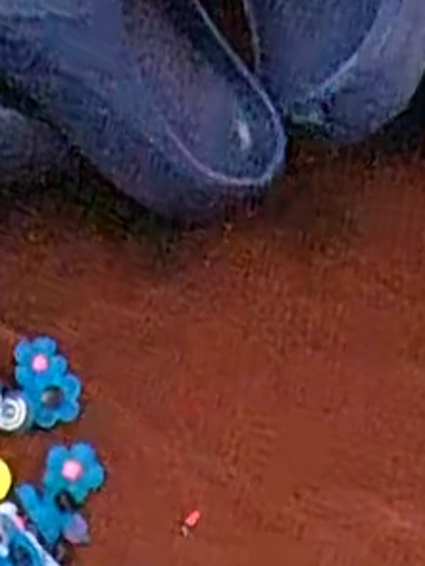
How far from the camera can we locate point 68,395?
477 millimetres

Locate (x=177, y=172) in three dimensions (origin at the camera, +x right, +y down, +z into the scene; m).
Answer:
(-0.017, -0.054, 0.542)

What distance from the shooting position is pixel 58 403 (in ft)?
1.552

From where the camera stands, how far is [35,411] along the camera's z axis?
1.539 feet

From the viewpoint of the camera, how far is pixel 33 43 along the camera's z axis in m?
0.495

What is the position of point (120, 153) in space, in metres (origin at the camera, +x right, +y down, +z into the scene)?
(-0.046, -0.064, 0.538)

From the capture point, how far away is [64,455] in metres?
0.451

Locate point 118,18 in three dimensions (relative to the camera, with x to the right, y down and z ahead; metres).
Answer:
(-0.043, -0.120, 0.500)

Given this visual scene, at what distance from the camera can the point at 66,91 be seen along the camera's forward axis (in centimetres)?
51.5

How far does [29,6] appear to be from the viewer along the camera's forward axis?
48.2cm

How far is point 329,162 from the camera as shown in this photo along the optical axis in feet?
1.876

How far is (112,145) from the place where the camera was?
0.536 meters
